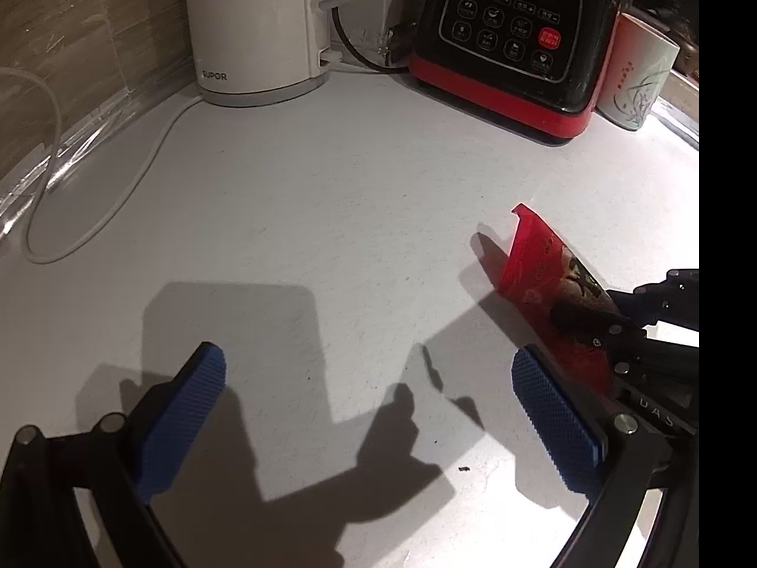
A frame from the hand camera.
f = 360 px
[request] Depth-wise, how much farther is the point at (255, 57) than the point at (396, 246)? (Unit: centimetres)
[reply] Approximately 4.5 centimeters.
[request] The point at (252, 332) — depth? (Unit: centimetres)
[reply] Approximately 18.6 centimeters.
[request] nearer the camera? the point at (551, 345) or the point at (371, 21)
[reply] The point at (551, 345).
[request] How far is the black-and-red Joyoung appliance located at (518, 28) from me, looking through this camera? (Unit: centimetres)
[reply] Approximately 21.6 centimeters.
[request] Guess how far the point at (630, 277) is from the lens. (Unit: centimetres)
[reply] Approximately 20.3 centimeters.
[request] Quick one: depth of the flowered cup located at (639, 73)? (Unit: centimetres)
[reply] Approximately 24.7 centimeters.
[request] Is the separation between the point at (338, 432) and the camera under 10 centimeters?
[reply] No.
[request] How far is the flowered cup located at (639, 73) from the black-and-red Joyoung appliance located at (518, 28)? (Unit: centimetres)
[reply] Approximately 19.3 centimeters.
